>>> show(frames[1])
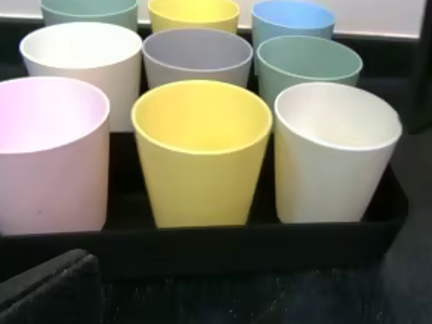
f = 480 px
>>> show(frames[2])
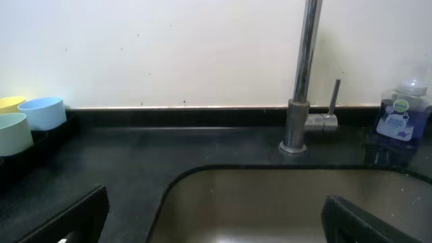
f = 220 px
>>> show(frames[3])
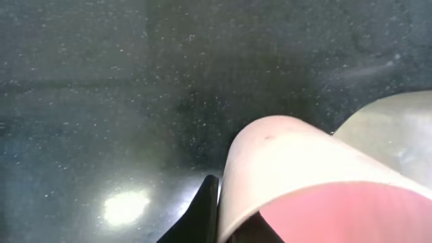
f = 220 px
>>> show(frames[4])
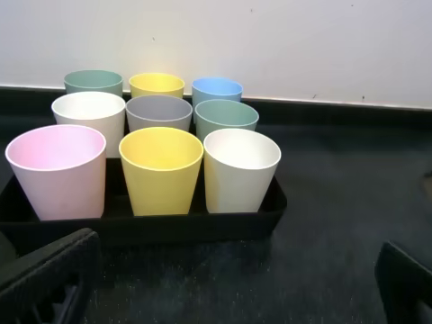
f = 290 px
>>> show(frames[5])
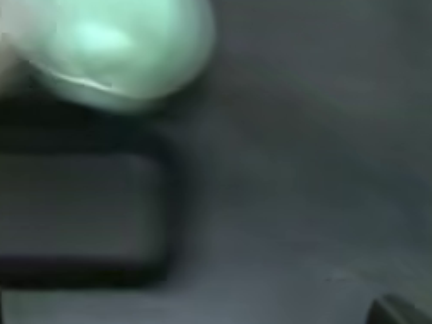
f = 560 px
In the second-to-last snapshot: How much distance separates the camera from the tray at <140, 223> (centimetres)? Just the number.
25.8
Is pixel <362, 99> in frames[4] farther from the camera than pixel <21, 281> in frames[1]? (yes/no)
yes
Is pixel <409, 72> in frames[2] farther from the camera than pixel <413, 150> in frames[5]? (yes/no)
yes
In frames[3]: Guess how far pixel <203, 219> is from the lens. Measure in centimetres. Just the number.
6.8
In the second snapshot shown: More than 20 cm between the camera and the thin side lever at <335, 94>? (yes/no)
yes
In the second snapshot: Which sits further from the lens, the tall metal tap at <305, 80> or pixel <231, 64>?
pixel <231, 64>
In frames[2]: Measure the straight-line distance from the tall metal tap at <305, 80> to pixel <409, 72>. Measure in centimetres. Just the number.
27.2
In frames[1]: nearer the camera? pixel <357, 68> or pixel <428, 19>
pixel <428, 19>
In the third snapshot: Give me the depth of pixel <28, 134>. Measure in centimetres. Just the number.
12.7
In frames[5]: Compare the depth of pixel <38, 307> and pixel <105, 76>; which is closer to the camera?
pixel <105, 76>
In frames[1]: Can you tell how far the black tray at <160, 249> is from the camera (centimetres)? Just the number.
27.0
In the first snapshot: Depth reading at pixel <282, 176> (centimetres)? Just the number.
27.2
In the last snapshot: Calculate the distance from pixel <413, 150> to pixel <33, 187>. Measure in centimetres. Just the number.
24.5
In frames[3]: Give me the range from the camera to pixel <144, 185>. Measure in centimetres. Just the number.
13.7
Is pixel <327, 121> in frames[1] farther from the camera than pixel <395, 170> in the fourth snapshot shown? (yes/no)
no
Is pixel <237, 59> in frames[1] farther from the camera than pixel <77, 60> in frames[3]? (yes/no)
yes
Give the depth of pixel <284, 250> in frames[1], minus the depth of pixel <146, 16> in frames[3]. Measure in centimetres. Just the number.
14.7
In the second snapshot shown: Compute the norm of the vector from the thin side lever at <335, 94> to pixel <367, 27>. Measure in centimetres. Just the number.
15.8
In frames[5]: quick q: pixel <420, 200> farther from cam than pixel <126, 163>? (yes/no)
yes
